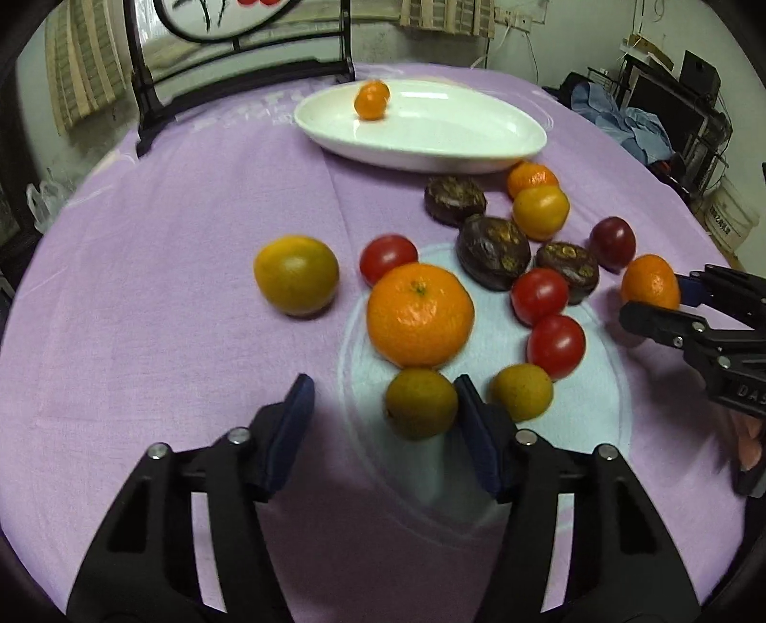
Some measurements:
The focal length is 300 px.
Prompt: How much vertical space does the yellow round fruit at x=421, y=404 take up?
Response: 0.9 inches

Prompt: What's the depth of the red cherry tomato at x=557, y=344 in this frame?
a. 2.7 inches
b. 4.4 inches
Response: b

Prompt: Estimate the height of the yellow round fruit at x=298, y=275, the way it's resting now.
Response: 1.2 inches

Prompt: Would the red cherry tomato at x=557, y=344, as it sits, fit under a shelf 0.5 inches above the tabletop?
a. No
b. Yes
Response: a

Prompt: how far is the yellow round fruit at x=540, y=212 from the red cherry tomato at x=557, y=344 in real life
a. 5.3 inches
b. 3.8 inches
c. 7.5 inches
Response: b

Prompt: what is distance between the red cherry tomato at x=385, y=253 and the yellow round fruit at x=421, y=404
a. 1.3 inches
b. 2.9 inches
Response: b

